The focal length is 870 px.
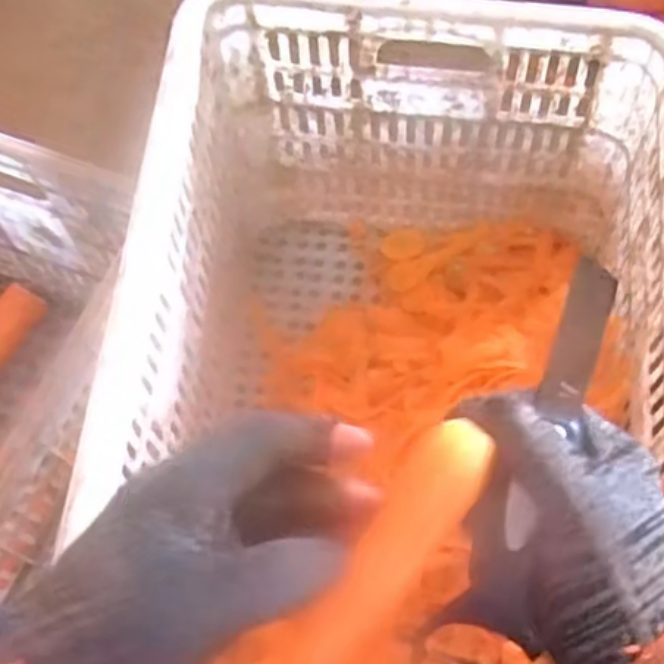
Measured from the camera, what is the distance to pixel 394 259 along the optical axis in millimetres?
978

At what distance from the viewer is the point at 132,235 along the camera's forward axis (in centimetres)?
67.3

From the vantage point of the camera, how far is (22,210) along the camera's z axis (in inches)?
34.65

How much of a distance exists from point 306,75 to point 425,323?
0.861ft

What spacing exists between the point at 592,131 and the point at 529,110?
0.070m

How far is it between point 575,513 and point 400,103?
24.01 inches

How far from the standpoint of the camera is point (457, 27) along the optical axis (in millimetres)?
777

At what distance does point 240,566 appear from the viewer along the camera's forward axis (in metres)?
0.312

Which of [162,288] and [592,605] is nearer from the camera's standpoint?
[592,605]

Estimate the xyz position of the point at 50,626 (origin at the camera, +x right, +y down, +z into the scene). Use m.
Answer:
(-0.096, 0.101, 0.302)

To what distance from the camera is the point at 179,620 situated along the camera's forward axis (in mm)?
301

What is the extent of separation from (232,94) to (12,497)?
424 millimetres

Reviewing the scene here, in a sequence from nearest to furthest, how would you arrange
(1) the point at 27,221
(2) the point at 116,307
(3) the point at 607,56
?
(2) the point at 116,307 → (3) the point at 607,56 → (1) the point at 27,221

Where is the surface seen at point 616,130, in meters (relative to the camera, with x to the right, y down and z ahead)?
(0.273, -0.193, 0.840)

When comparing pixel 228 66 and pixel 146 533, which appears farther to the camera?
pixel 228 66

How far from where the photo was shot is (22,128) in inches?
49.07

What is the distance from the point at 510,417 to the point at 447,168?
0.617 meters

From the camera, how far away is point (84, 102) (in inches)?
49.24

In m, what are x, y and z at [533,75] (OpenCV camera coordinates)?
(0.184, -0.230, 0.806)

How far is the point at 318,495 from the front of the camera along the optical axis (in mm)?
360

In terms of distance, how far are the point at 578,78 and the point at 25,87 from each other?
2.510 feet

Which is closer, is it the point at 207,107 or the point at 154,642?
the point at 154,642

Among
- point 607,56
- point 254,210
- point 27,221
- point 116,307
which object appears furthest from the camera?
point 254,210
